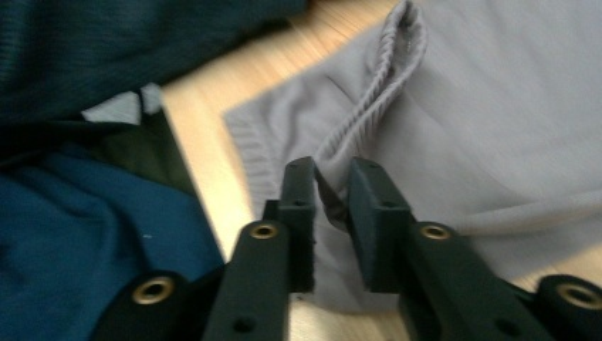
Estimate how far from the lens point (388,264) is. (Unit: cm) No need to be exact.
Depth: 8cm.
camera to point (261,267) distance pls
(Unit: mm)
Its depth is about 62mm.
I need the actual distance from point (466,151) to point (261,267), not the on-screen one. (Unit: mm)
It's about 141mm.
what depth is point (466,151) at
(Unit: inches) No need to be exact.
6in.
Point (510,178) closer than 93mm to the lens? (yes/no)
no
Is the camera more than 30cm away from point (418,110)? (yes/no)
no
